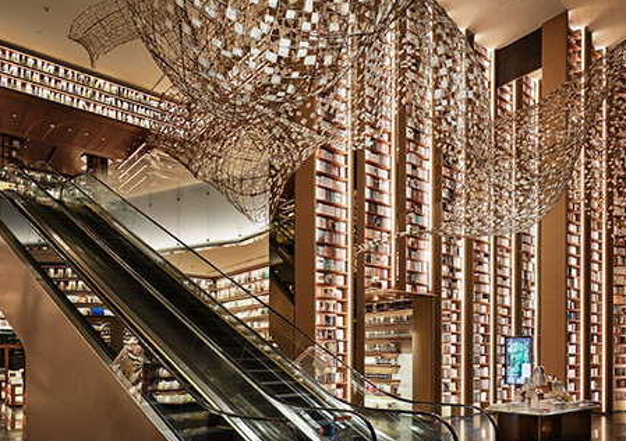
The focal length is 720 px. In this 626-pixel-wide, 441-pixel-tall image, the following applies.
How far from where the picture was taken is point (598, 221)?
14.8 metres

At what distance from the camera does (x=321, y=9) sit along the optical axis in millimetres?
2687

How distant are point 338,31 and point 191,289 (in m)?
7.03

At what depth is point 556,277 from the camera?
1383 centimetres

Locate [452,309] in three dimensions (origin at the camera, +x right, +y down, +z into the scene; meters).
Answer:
(2.60, 1.65, 13.54)

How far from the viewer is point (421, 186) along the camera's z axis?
13.1 m

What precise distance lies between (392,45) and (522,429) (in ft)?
19.4

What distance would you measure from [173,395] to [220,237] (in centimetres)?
719

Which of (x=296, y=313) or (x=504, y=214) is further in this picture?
(x=296, y=313)

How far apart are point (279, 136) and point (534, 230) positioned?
38.5 feet

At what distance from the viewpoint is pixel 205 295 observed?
9355mm

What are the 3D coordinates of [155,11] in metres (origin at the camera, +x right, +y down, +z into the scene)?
(-0.58, -0.76, 2.63)

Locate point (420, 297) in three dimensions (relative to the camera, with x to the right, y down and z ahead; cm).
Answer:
(193, 139, 1304)

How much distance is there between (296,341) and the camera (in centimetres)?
905

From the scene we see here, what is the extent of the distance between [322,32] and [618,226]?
43.2 ft

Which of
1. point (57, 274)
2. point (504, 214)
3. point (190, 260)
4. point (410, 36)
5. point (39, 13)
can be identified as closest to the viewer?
point (410, 36)

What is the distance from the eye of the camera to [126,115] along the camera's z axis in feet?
55.6

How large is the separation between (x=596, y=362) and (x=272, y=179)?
1050cm

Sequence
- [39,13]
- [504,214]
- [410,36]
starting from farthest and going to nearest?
[39,13], [504,214], [410,36]

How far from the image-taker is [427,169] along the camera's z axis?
13.2 meters

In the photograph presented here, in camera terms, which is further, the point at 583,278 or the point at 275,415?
the point at 583,278

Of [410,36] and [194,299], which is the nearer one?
[410,36]

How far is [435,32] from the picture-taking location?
185 inches
